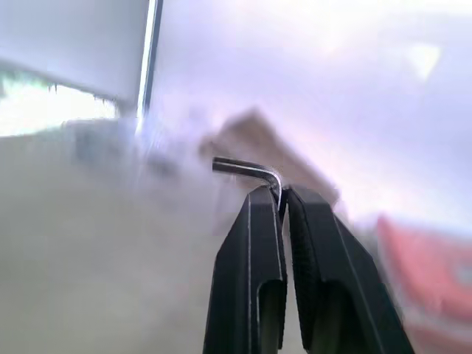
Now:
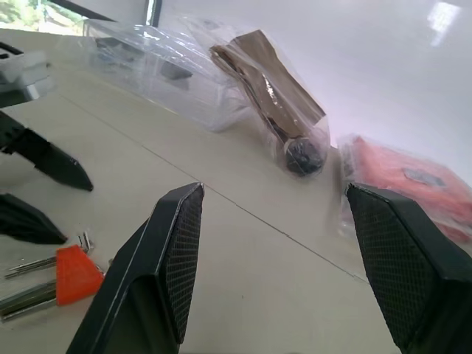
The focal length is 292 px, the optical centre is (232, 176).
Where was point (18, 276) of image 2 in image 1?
out of view
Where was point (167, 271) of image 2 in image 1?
on the gripper
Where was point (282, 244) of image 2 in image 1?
out of view
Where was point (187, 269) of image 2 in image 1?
on the gripper
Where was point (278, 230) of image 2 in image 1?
out of view
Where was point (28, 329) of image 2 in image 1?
out of view
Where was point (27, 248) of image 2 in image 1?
out of view
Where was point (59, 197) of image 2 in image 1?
out of view
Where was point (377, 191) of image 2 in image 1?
on the gripper
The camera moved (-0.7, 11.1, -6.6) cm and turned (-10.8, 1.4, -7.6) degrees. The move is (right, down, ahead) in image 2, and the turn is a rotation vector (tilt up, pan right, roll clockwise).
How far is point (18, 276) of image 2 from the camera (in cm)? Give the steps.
Match in image 1: out of view, so can't triangulate
Depth: about 18.7 cm
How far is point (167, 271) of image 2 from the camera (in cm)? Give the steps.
Match in image 1: it moves with the camera, so can't triangulate
Depth: about 6.0 cm
